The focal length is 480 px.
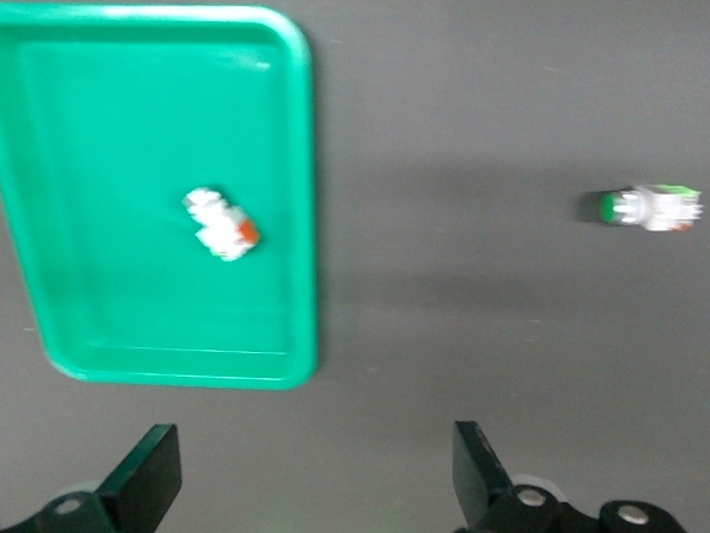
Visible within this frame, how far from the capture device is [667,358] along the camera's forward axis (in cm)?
46.8

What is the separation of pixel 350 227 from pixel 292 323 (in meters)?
0.113

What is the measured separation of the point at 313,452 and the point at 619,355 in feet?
1.106

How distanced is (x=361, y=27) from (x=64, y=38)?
23.4 cm

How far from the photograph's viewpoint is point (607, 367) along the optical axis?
1.558ft

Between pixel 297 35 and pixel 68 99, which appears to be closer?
pixel 297 35

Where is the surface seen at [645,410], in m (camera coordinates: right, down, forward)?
(0.301, 0.149, 0.493)

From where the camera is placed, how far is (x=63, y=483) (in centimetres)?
56.8

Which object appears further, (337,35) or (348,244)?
(348,244)

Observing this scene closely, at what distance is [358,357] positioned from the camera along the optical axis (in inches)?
18.96

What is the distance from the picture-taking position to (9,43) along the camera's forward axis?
36.9 centimetres

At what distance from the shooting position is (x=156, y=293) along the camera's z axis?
461mm

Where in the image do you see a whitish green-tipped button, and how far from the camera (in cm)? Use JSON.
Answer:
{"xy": [649, 207], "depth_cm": 38.0}

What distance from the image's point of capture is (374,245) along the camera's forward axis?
0.435 meters

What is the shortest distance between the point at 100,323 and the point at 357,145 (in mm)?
313

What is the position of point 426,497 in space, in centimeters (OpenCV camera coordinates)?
(8.3, 27.0, 55.1)

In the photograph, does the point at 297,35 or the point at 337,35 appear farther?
the point at 337,35

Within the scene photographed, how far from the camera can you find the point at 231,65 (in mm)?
380

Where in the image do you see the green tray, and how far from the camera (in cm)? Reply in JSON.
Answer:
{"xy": [112, 158], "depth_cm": 41.1}
